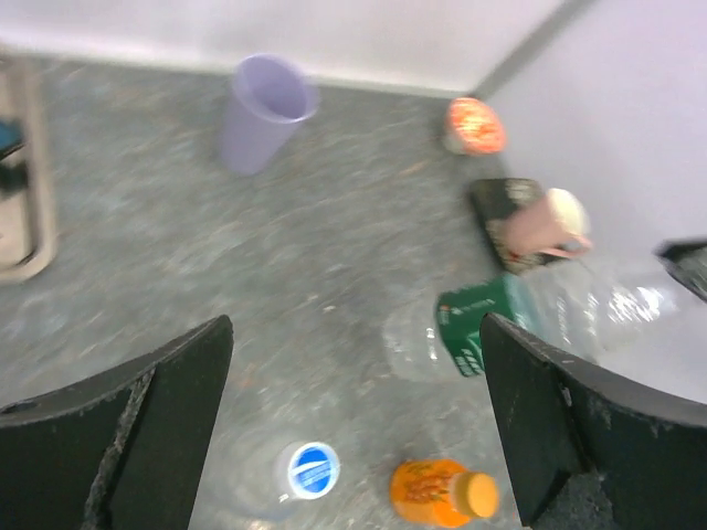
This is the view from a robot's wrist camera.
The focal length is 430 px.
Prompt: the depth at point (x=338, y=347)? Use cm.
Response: 52.0 cm

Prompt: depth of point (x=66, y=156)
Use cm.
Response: 44.2 cm

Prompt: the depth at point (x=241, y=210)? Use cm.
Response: 52.2 cm

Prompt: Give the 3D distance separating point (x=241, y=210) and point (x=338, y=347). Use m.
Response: 0.203 m

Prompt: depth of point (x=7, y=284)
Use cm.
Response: 37.6 cm

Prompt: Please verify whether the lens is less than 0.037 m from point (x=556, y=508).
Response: no

